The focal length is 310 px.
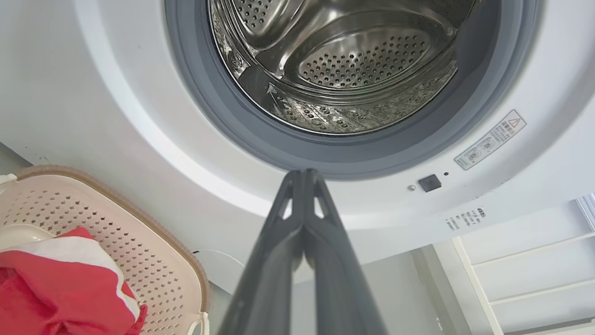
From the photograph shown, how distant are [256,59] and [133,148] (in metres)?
0.41

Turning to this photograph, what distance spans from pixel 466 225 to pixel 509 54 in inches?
8.80

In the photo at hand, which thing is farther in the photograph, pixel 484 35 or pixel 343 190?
pixel 343 190

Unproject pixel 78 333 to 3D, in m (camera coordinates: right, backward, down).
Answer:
(-0.228, -0.317, 0.173)

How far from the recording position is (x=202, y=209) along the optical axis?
1.459 feet

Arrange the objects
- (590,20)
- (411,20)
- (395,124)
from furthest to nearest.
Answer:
1. (411,20)
2. (395,124)
3. (590,20)

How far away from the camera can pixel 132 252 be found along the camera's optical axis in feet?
1.50

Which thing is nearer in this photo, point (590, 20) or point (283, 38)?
point (590, 20)

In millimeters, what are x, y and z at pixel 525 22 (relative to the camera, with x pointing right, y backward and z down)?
(196, -242, -124)

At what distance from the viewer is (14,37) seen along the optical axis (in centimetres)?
31.0

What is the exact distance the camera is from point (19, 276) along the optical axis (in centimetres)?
31.8

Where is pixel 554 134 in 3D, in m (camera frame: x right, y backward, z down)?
(0.263, -0.292, -0.033)

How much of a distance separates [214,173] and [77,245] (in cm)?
19.7

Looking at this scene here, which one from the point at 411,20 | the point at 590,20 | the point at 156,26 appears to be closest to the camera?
the point at 590,20

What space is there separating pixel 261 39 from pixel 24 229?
21.37 inches

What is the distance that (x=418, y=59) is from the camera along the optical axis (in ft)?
2.16

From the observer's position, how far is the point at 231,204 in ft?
1.40

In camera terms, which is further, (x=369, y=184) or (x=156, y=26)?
(x=369, y=184)

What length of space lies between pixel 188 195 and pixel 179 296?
6.45 inches

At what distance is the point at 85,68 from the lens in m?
0.32

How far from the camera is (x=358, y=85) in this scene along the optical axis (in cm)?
71.6

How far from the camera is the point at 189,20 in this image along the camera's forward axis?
0.963 feet

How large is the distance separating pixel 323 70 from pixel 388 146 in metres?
0.39
